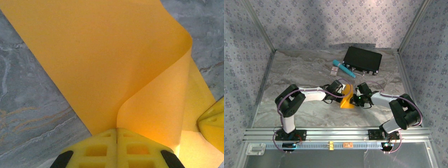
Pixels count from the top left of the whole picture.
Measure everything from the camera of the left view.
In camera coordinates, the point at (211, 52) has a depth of 119 millimeters.
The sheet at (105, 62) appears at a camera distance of 93 millimeters.
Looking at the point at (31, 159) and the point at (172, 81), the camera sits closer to the point at (31, 159).
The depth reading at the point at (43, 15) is 83 millimeters.
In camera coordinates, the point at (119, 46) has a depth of 96 millimeters.
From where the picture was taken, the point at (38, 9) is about 82 millimeters away.
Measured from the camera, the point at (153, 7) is 104 millimeters away.
